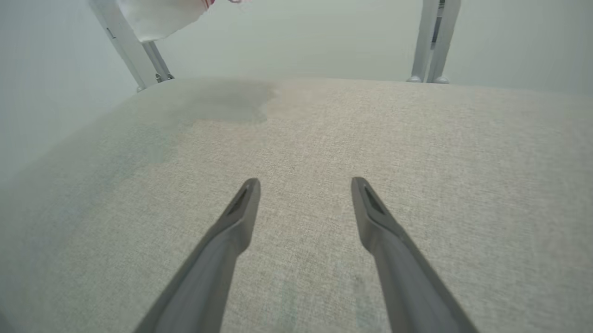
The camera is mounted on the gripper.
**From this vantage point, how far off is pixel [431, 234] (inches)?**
Approx. 6.9 inches

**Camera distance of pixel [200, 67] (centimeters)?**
Approx. 92.8 centimeters

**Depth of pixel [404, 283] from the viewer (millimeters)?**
Approx. 63 millimeters

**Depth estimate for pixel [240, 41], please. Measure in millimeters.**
Approx. 779 millimeters

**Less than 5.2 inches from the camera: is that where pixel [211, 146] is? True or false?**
False

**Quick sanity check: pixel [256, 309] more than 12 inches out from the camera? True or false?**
False

